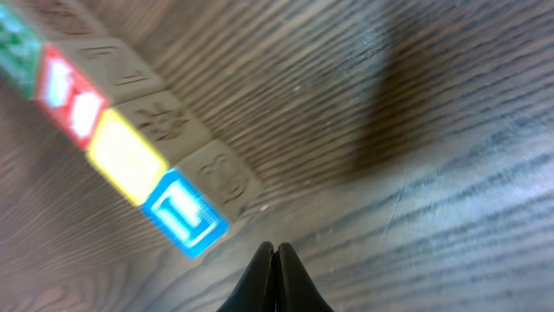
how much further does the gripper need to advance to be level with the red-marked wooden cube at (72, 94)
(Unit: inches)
1.1
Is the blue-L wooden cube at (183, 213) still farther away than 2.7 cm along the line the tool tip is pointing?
no
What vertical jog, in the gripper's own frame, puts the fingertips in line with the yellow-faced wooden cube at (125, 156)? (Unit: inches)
up 1.1
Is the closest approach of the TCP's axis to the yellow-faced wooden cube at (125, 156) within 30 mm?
no
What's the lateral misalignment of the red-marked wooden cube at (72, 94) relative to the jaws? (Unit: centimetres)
left 7.3
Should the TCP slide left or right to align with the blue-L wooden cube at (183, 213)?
left
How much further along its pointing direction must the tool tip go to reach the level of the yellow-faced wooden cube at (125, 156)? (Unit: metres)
0.021
